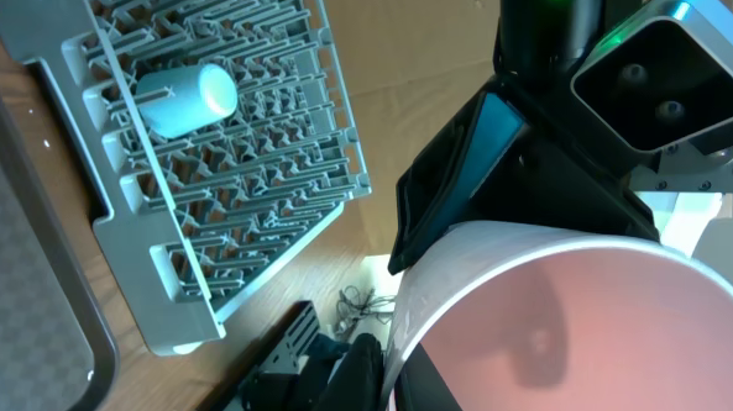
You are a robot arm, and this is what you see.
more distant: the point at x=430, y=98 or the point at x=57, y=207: the point at x=430, y=98
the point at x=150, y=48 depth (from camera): 18.5 inches
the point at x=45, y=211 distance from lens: 14.3 inches
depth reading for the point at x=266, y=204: 24.6 inches
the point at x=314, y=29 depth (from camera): 30.0 inches
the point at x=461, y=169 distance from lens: 5.7 inches
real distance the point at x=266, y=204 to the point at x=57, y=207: 11.1 inches
